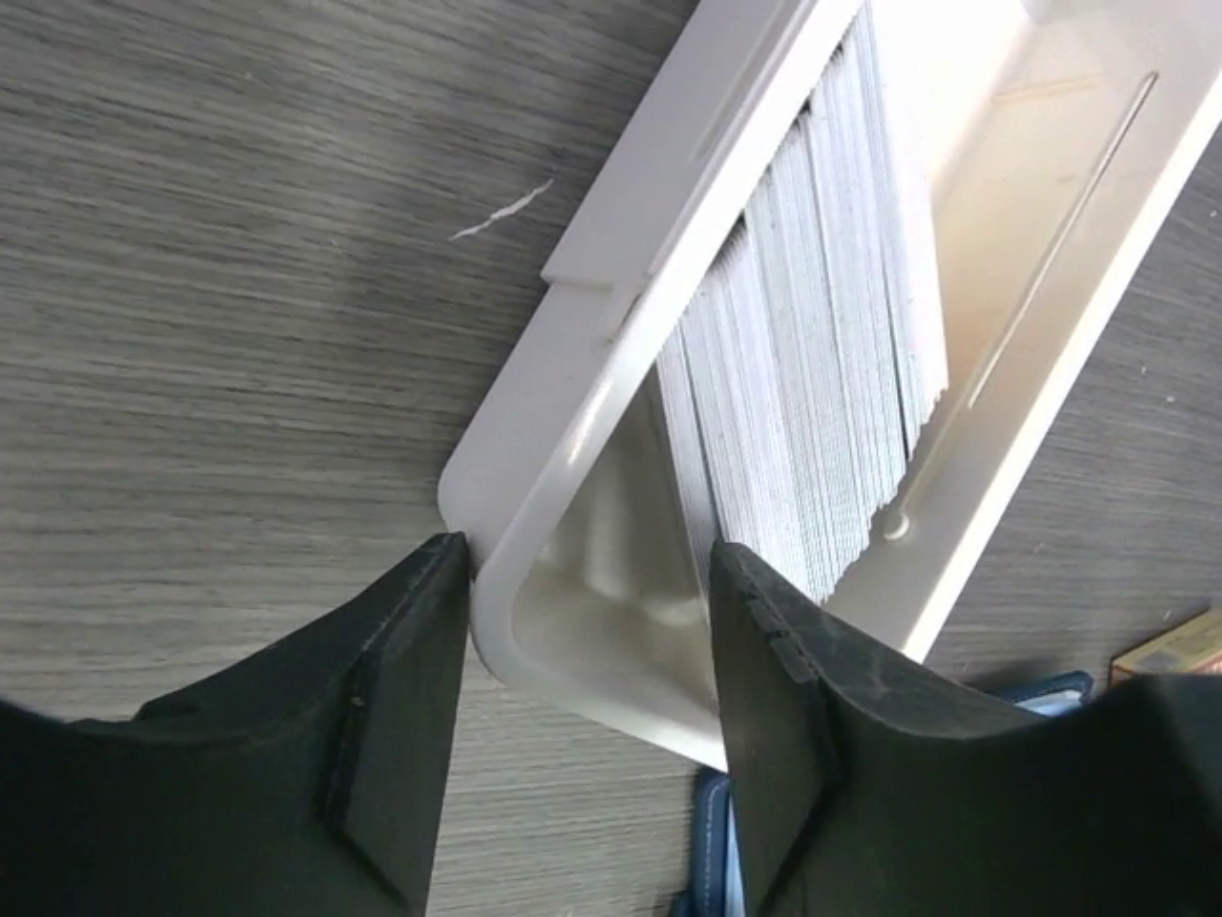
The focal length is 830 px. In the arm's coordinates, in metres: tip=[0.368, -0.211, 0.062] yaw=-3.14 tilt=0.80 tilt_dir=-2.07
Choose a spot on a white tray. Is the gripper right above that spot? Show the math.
White tray: at (1074, 90)
Going straight down, the gripper lands at: (495, 507)
Error right in the picture ≈ 0.137 m
Error up in the picture ≈ 0.098 m
Picture right, in the arm's axes = (cos(yaw), sin(yaw)) = (cos(-3.14), sin(-3.14)) = (-1.000, -0.002)
Picture up, in the arm's axes = (-sin(yaw), cos(yaw)) = (0.002, -1.000)
Move = error right · picture right + error up · picture up = 0.137 · (-1.000, -0.002) + 0.098 · (0.002, -1.000) = (-0.137, -0.098) m
Goal = tip + move = (0.368, -0.211) + (-0.137, -0.098) = (0.231, -0.309) m
Distance to move = √((-0.137)² + (-0.098)²) = 0.168 m
Lined up (within 0.02 m)? 0.168 ≥ 0.02, so no
